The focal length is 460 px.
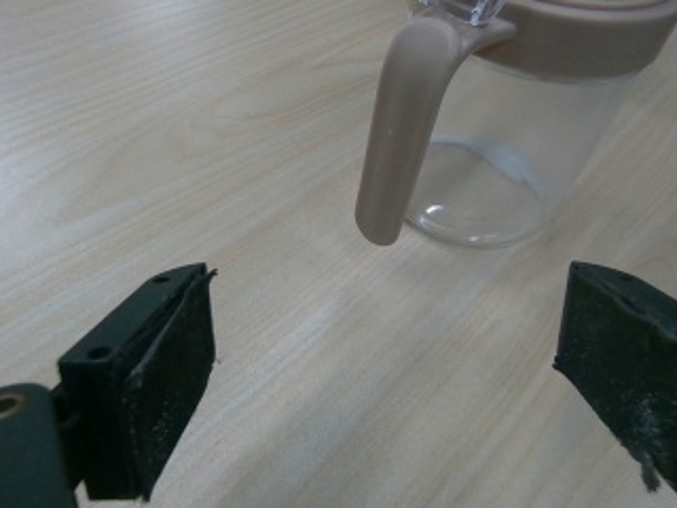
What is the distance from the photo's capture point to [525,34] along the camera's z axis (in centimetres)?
11.5

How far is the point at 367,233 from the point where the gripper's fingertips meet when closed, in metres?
0.040

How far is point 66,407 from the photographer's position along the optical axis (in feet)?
0.217

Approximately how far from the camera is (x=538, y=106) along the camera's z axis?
136 mm

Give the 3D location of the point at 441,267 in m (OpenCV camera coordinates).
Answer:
(0.039, 0.005, 0.176)

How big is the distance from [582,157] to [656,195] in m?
0.086

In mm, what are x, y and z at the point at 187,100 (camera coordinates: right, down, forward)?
(-76, -77, 231)

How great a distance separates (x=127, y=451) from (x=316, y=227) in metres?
0.125

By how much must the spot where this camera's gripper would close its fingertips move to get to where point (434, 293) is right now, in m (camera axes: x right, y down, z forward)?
(0.023, 0.007, 0.055)

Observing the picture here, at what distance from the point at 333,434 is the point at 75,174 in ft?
0.493

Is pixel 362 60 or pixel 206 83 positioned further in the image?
pixel 362 60

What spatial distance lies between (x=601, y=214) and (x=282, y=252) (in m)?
0.143

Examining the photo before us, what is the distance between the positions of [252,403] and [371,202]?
0.230ft

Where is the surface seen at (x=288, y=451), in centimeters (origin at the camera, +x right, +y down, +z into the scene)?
(-1.4, 5.5, 12.9)

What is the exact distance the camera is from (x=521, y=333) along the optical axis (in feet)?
0.522

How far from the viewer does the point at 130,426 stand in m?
0.067

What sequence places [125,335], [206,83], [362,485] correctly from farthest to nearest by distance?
[206,83] → [362,485] → [125,335]

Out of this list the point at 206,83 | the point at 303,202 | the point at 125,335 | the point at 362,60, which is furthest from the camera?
the point at 362,60

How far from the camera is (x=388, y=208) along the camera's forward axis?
5.49 inches

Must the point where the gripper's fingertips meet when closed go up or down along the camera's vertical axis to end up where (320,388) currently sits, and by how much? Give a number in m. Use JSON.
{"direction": "down", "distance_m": 0.034}

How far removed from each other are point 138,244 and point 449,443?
0.128 metres

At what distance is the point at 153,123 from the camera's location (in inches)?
8.58

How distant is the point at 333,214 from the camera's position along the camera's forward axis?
189 mm

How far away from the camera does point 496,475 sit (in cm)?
12.9

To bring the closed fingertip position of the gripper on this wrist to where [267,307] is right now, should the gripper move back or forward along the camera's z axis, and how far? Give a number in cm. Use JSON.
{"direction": "forward", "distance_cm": 4.6}

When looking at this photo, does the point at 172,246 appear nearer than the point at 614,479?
No

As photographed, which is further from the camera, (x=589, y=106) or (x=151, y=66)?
(x=151, y=66)
